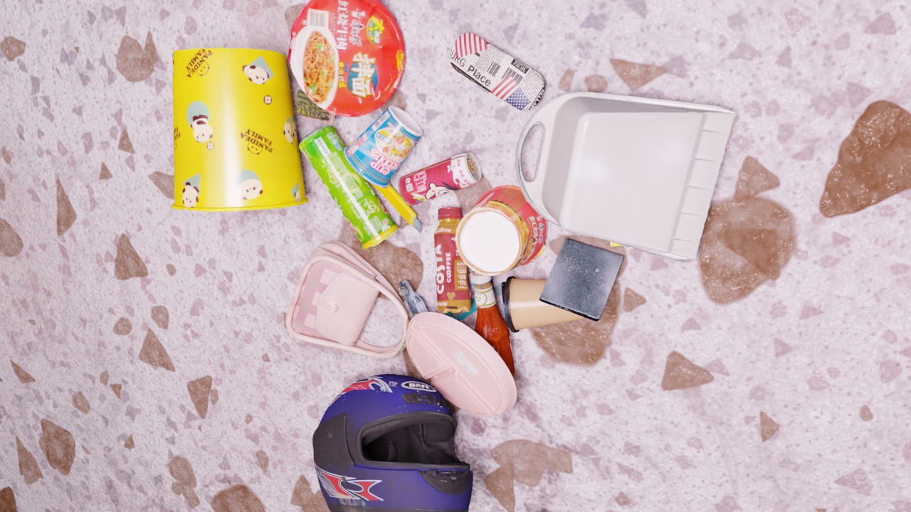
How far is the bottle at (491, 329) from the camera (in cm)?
109.2
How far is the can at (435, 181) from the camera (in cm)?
107.6
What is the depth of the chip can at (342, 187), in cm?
113.2
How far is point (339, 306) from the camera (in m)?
1.17
